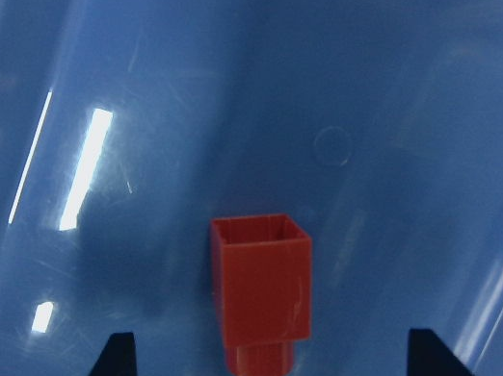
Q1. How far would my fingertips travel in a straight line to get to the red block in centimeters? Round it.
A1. 2cm

